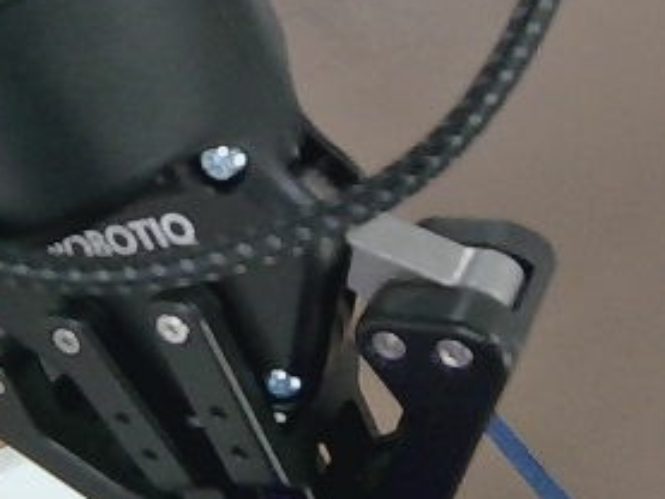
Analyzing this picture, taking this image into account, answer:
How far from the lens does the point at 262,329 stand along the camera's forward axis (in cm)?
17.3

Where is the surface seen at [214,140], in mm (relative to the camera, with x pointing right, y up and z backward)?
(-16, 15, -153)

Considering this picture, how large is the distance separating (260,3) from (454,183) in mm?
423

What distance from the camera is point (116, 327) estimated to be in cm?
17.7

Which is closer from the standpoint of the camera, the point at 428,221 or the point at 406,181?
the point at 406,181

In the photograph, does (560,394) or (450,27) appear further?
(450,27)

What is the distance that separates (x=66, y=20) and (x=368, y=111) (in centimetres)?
47.9

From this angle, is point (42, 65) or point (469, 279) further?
point (469, 279)

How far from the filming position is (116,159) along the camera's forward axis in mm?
148

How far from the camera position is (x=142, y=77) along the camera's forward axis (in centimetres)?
14.6

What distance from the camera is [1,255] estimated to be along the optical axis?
0.491 feet

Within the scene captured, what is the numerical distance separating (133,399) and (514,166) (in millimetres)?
425

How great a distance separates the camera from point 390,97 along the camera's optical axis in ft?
2.02

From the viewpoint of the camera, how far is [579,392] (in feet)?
1.67

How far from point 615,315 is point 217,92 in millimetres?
406

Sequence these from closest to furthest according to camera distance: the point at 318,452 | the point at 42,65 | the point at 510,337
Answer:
the point at 42,65, the point at 510,337, the point at 318,452

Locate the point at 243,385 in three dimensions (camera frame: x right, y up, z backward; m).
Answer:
(-0.014, -0.021, -0.175)

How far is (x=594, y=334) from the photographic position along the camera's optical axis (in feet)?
1.72

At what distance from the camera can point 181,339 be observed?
0.17 metres

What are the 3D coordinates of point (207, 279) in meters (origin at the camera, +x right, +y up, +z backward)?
(-0.018, -0.004, -0.156)

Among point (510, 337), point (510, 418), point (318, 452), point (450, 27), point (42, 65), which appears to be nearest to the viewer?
point (42, 65)

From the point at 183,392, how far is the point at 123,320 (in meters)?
0.02

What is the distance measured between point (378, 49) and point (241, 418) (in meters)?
0.48
